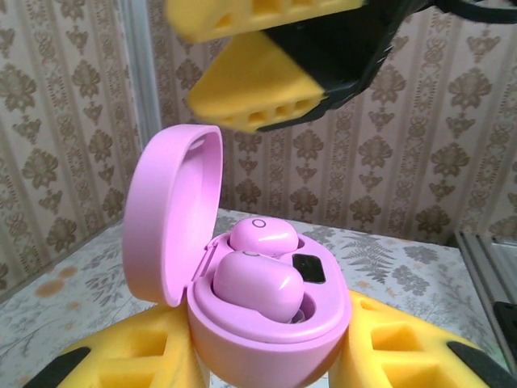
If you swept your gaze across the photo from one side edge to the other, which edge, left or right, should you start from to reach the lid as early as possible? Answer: left
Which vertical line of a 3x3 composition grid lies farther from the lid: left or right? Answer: right
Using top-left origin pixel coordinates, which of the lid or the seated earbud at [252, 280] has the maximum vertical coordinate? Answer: the seated earbud
